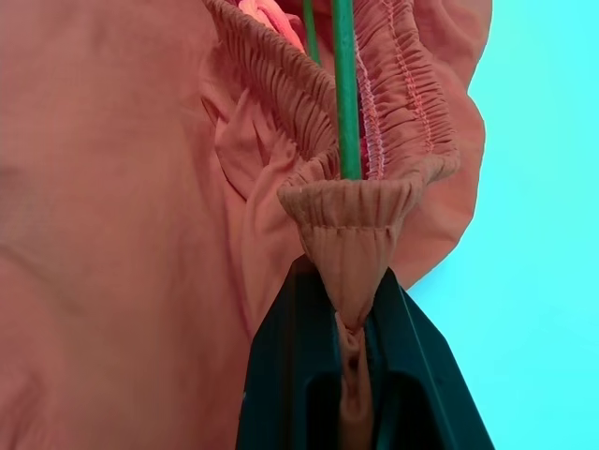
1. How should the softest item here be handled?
Pull the cloth gently so the gathered elastic and stitching don't get overstretched or torn.
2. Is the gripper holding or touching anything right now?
Yes, the gathered edge of the reddish-orange fabric
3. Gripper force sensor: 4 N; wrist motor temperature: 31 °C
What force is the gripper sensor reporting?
4 N
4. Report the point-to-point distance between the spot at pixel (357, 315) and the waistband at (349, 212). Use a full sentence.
The spot at pixel (357, 315) and the waistband at (349, 212) sit about 0.019 m from each other.
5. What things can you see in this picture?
Reddish-orange elastic fabric, green rods, black gripper jaws
